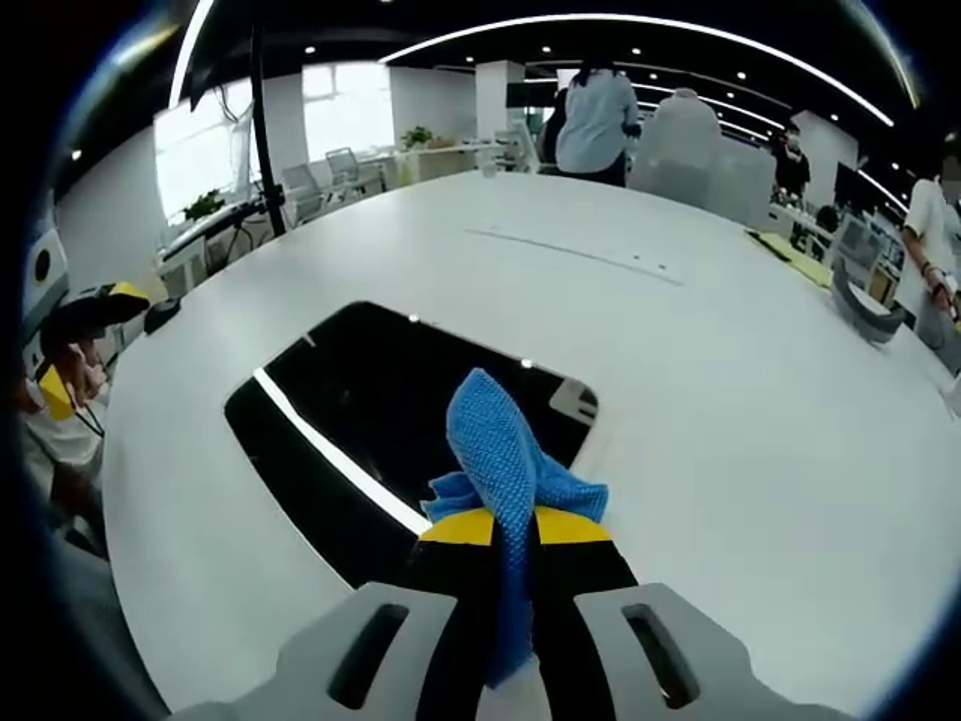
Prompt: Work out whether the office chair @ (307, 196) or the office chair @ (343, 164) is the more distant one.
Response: The office chair @ (343, 164).

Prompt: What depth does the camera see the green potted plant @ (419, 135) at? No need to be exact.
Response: Approx. 3281 mm.

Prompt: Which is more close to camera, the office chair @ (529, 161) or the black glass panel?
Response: The black glass panel.

